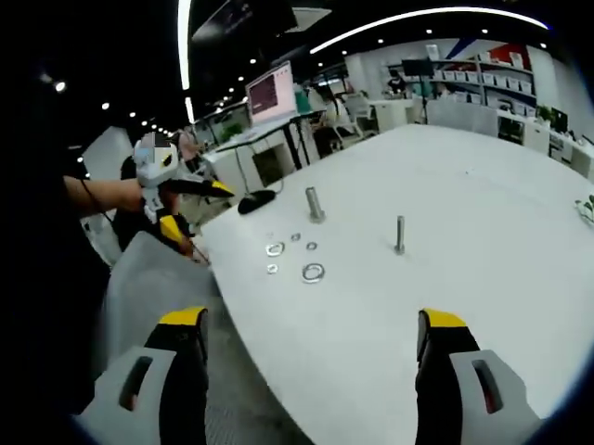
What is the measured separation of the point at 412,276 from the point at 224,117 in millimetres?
5319

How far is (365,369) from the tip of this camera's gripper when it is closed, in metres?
0.106

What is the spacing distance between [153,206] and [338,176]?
1.510 feet

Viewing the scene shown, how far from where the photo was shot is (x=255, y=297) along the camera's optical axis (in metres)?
0.277

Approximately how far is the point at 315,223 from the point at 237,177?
1.918m

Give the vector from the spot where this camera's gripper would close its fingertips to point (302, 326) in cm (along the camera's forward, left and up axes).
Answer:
(9.4, 0.7, -6.1)

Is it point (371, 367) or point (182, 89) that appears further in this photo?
point (182, 89)

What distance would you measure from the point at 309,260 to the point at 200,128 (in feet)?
17.246

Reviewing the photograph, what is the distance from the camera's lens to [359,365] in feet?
0.525

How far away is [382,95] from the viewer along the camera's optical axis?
347.0 cm

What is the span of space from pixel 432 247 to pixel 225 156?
6.960 feet

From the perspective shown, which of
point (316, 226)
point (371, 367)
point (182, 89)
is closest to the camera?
point (371, 367)

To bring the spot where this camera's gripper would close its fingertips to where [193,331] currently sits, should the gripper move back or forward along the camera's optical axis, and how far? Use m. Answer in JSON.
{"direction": "back", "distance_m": 0.055}

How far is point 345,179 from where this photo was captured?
514 mm

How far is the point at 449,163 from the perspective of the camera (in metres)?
0.437

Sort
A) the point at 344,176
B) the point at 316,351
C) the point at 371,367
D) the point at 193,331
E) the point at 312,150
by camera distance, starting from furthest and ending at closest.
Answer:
1. the point at 312,150
2. the point at 344,176
3. the point at 316,351
4. the point at 371,367
5. the point at 193,331

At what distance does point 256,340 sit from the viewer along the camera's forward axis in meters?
0.216

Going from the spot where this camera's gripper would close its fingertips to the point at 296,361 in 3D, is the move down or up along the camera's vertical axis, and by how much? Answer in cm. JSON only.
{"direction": "down", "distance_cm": 8.8}

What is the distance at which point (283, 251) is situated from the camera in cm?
34.5

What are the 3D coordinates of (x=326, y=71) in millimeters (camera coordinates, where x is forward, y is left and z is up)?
(3598, -514, 3675)

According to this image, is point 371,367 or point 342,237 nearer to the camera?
point 371,367

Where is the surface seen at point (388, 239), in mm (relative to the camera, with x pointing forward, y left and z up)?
(294, -133, -21)

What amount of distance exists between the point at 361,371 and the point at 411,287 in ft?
0.393

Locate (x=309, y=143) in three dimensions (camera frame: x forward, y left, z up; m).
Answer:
(2.208, -0.060, 0.996)

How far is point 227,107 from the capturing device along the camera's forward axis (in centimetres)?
408.0

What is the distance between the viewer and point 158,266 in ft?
0.803

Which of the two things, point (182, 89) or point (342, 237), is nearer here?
point (342, 237)
